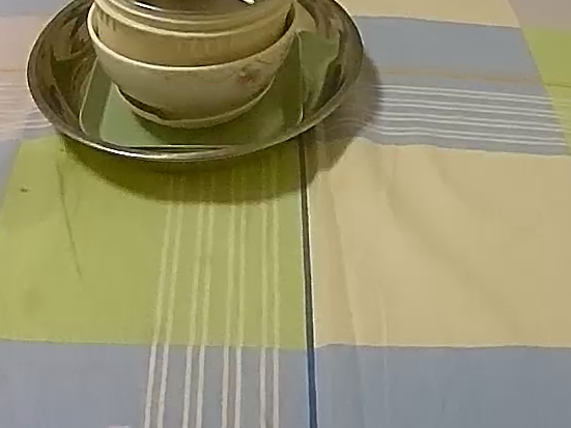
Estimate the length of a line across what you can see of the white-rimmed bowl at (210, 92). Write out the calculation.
Actual span ≈ 9.9 cm
Opposite edges: (101, 68), (276, 74)
Span in the image = sqrt((276 - 101)^2 + (74 - 68)^2) = 175 px
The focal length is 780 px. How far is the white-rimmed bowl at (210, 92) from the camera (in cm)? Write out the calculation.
Distance from the camera = focal length * actual span / span in the image = 780 * 9.9 / 175 = 44.1 cm
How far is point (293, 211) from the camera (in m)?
0.429
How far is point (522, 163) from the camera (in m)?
0.470
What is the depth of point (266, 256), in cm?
40.6
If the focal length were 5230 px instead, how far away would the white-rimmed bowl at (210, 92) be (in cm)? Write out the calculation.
Distance from the camera = focal length * actual span / span in the image = 5230 * 9.9 / 175 = 295.9 cm
